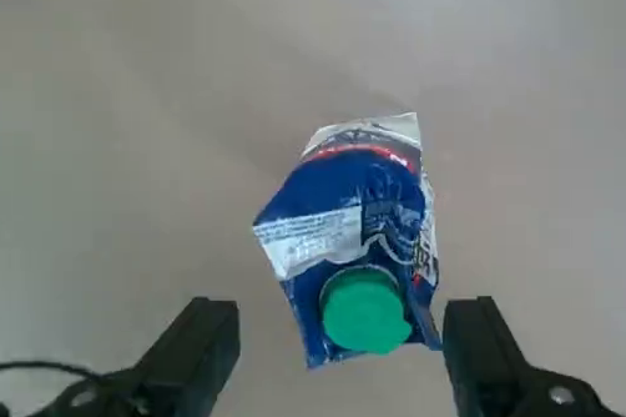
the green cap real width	29 mm
